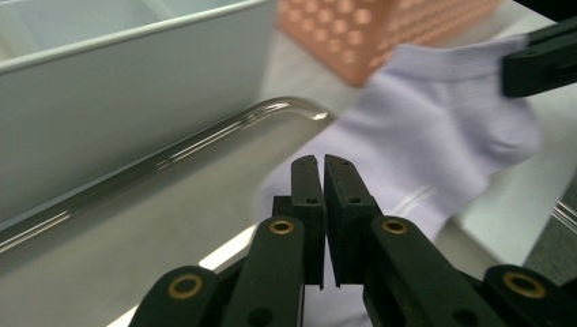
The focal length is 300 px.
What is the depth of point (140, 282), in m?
0.130
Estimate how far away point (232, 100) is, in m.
0.180
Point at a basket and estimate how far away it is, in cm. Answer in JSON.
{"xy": [351, 30], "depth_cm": 20.4}
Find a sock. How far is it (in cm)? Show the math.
Pixel: (433, 132)
Edge pixels: (363, 94), (460, 208)
Span in the image = √((460 − 363)² + (208 − 94)²) = 150 px
True span ≈ 8.4 cm
Distance = focal length × true span / span in the image = 300 × 8.4 / 150 = 16.8 cm
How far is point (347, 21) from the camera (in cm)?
20.2
